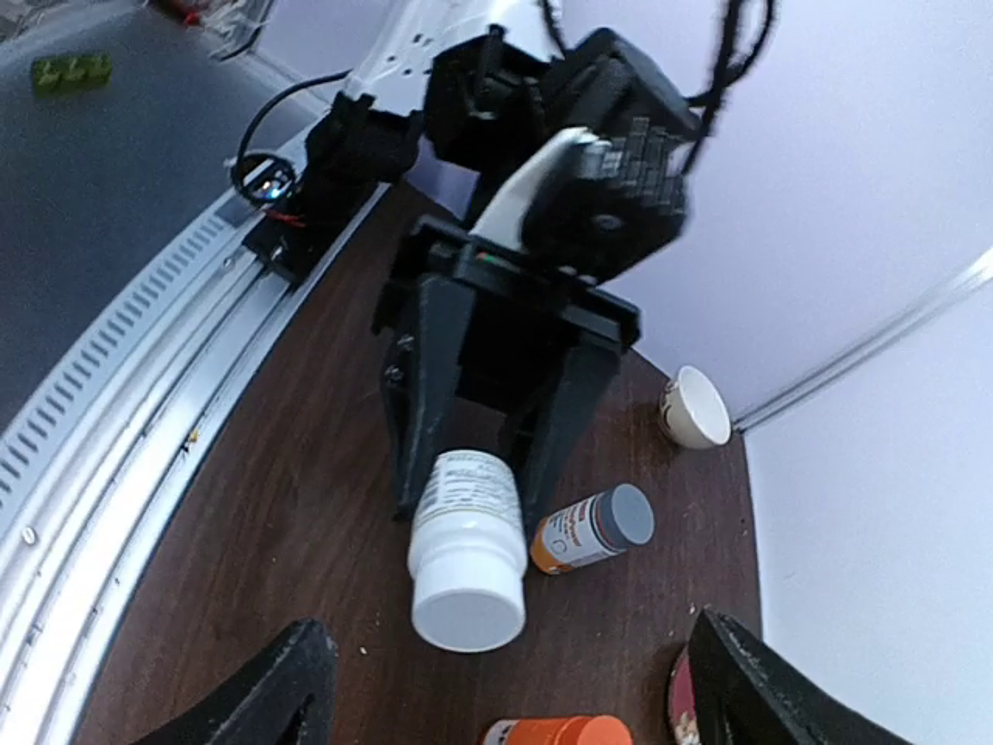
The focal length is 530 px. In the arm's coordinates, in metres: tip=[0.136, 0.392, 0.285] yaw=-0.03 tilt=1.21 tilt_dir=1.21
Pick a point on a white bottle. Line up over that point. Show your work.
White bottle: pixel (467, 559)
Where the gripper would land: (227, 675)
Offset right in the image ≈ 0.005 m
Offset up in the image ≈ 0.026 m
Image right, in the arm's axes = (cos(yaw), sin(yaw)) = (cos(-0.03), sin(-0.03)) = (1.000, -0.030)
Image up, in the arm's axes = (-sin(yaw), cos(yaw)) = (0.030, 1.000)
Move = offset right * image right + offset up * image up = 0.005 * (1.000, -0.030) + 0.026 * (0.030, 1.000) = (0.006, 0.026) m
New position = tip + move = (0.136, 0.392) + (0.006, 0.026) = (0.142, 0.418) m
Distance to move = sqrt(0.006^2 + 0.026^2) = 0.027 m
Lined up before the move (within 0.02 m)? 0.027 >= 0.02, so no
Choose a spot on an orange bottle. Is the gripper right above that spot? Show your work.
Orange bottle: pixel (598, 725)
Where the gripper would land: (227, 675)
Offset right in the image ≈ 0.202 m
Offset up in the image ≈ -0.018 m
Image right, in the arm's axes = (cos(yaw), sin(yaw)) = (cos(-0.03), sin(-0.03)) = (1.000, -0.030)
Image up, in the arm's axes = (-sin(yaw), cos(yaw)) = (0.030, 1.000)
Move = offset right * image right + offset up * image up = 0.202 * (1.000, -0.030) + (-0.018) * (0.030, 1.000) = (0.201, -0.024) m
New position = tip + move = (0.136, 0.392) + (0.201, -0.024) = (0.337, 0.368) m
Distance to move = sqrt(0.201^2 + (-0.024)^2) = 0.202 m
Lined up (within 0.02 m)? 0.202 >= 0.02, so no
